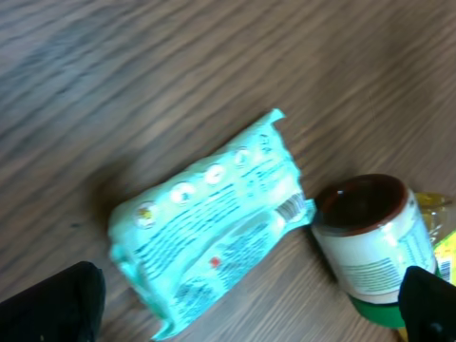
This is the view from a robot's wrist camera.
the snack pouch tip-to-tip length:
112 mm.
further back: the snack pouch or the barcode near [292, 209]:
The barcode.
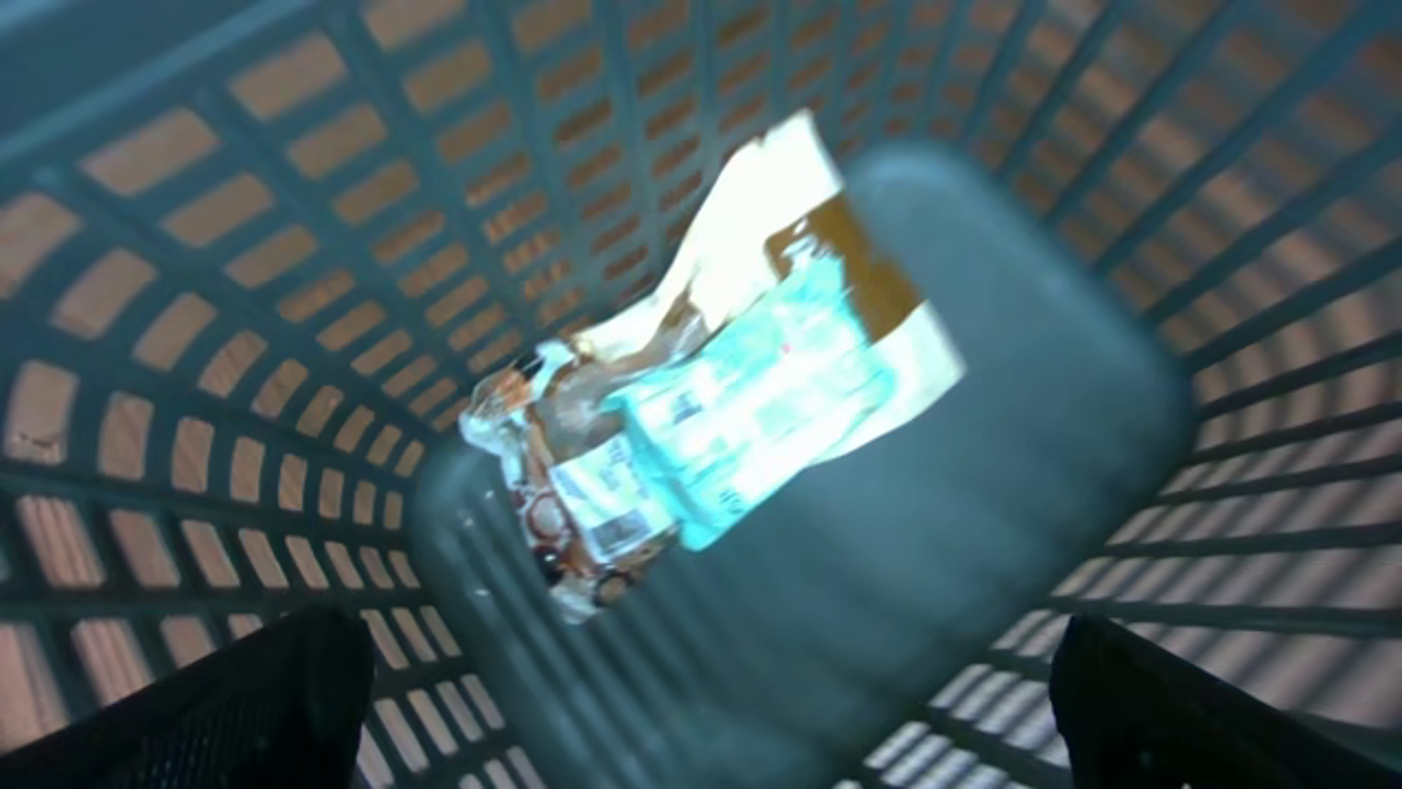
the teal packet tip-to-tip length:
116 mm.
